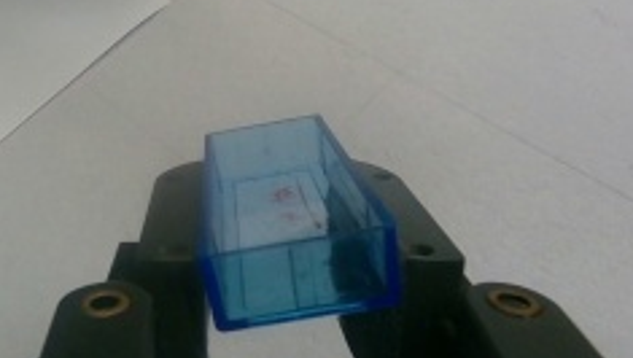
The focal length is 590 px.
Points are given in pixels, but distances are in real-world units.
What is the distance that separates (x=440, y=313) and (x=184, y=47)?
0.210 meters

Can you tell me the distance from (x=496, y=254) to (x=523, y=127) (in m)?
0.058

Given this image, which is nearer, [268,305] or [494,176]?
[268,305]

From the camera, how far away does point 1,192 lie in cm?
21.1

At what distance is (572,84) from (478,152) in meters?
0.055

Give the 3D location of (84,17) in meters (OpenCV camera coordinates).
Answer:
(-0.111, -0.078, 0.267)

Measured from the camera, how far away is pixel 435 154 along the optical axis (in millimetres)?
232

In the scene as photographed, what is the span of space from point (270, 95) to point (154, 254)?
17.4 centimetres

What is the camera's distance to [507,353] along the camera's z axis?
66mm

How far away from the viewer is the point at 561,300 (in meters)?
0.202

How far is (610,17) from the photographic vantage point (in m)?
0.280

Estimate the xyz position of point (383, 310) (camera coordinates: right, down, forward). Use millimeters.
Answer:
(9, 18, 82)

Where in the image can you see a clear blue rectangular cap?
(297,224)

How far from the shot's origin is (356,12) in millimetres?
276

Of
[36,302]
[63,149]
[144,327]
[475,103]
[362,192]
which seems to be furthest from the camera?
[475,103]

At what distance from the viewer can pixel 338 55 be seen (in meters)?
0.260

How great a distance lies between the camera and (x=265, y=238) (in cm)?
8.0

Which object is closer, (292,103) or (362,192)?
(362,192)
